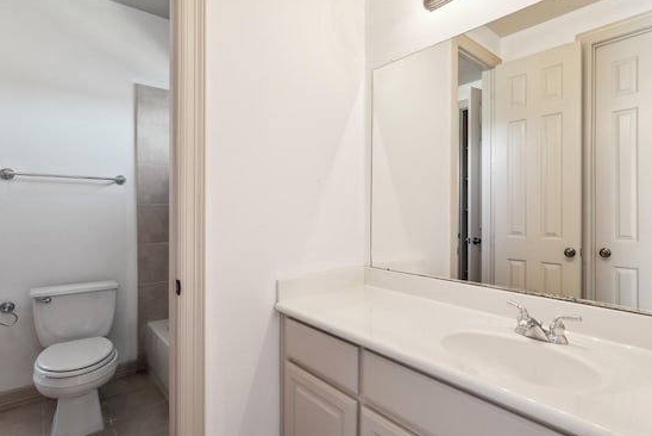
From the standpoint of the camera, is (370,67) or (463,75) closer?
(463,75)

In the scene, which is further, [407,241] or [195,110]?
[407,241]

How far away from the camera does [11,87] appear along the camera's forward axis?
199 cm

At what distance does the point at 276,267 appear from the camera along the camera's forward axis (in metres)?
1.40

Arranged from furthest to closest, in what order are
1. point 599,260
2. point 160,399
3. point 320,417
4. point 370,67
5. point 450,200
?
point 160,399, point 370,67, point 450,200, point 320,417, point 599,260

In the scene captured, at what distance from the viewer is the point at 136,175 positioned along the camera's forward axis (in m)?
2.37

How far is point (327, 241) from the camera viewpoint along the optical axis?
5.16ft

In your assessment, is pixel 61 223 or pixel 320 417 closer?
pixel 320 417

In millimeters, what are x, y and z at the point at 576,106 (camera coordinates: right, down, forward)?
(768, -341, 1039)

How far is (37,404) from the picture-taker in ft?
6.72

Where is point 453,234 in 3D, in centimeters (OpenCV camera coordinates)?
(52, 6, 140)

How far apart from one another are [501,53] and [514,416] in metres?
1.14

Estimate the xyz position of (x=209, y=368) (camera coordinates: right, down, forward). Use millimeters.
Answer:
(-409, 531, 1258)

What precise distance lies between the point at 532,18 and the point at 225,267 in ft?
4.46

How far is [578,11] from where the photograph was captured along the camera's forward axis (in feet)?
3.41

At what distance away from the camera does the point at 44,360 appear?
1775 millimetres

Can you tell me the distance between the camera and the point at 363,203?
172 centimetres

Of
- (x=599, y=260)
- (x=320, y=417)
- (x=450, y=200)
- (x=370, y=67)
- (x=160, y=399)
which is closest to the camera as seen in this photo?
(x=599, y=260)

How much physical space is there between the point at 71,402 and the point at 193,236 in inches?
50.8

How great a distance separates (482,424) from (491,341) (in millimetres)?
333

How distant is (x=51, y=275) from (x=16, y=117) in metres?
0.92

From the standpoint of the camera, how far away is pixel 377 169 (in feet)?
5.49

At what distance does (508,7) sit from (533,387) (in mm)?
1202
